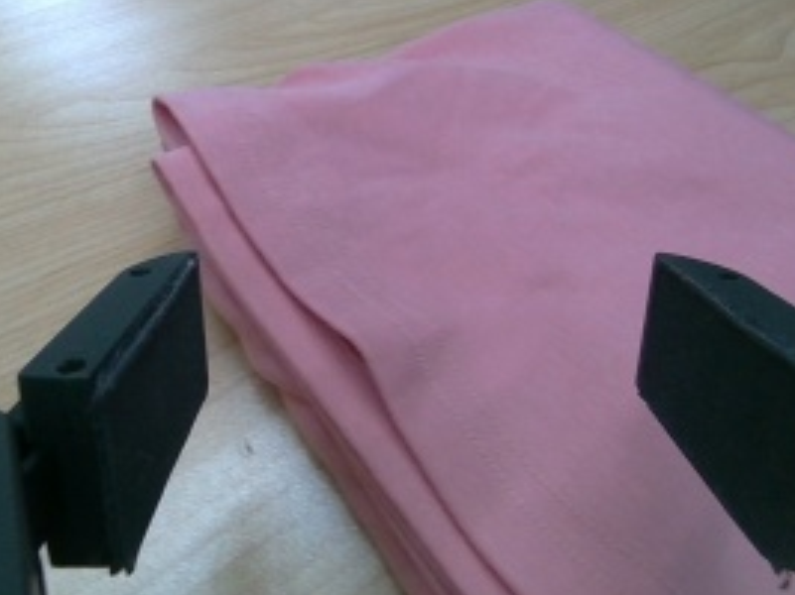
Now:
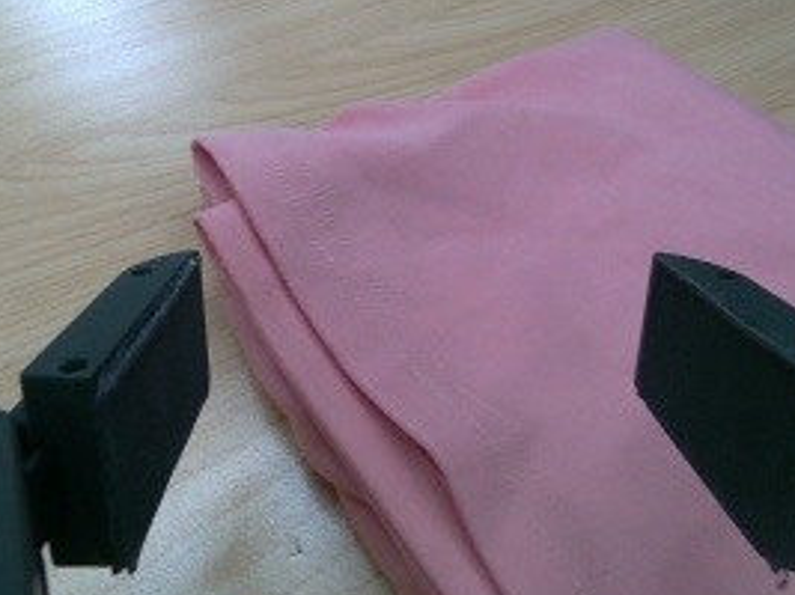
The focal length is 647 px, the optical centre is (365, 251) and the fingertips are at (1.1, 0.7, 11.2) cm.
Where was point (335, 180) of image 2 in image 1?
[281, 127]
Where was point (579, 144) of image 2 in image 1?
[508, 95]
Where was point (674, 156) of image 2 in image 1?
[594, 104]
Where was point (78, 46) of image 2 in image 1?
[50, 24]
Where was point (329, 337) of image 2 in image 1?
[271, 257]
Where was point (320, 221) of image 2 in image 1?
[266, 161]
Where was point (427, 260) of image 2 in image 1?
[363, 194]
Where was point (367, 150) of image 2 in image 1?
[311, 101]
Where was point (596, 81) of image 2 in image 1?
[529, 43]
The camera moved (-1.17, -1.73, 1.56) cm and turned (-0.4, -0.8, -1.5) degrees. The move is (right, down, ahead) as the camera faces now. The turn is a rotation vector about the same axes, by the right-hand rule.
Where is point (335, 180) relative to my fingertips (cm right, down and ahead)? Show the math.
Same point in image 1: (281, 127)
Lens distortion: small
Without the rotation = (281, 127) rotated by (0.4, 0.8, 1.5) degrees = (293, 120)
Shift in y = 120 − 180 = -60 px
Pixels from centre = 120 − 251 = -131 px
Depth = (focal length × move down − pixels from centre × move ahead) ÷ shift = (647 × (-1.73) − (-131) × 1.56) ÷ (-60) = (-1119.31 − (-204.36)) ÷ (-60) = -914.95 ÷ (-60) = 15.2 cm
Right of the camera = (x − centre x) × depth ÷ focal length = (335 − 365) × 15.2 ÷ 647 = -0.7 cm
Down from the camera = (y − centre y) × depth ÷ focal length = (180 − 251) × 15.2 ÷ 647 = -1.7 cm
From the fingertips = (right, down, depth) − fingertips = (-0.7, -1.7, 15.2) − (1.1, 0.7, 11.2) = (-1.8, -2.4, 4.0) cm
Between the fingers? no
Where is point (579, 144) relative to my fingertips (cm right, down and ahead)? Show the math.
Same point in image 1: (508, 95)
Lens distortion: small
Without the rotation = (508, 95) rotated by (0.4, 0.8, 1.5) degrees = (522, 94)
Shift in x = 522 − 579 = -57 px
Pixels from centre = 522 − 365 = 157 px
Depth = (focal length × move right − pixels from centre × move ahead) ÷ shift = (647 × (-1.17) − 157 × 1.56) ÷ (-57) = (-756.99 − 244.92) ÷ (-57) = -1001.91 ÷ (-57) = 17.6 cm
Right of the camera = (x − centre x) × depth ÷ focal length = (579 − 365) × 17.6 ÷ 647 = 5.8 cm
Down from the camera = (y − centre y) × depth ÷ focal length = (144 − 251) × 17.6 ÷ 647 = -2.9 cm
From the fingertips = (right, down, depth) − fingertips = (5.8, -2.9, 17.6) − (1.1, 0.7, 11.2) = (4.7, -3.6, 6.4) cm
Between the fingers? no
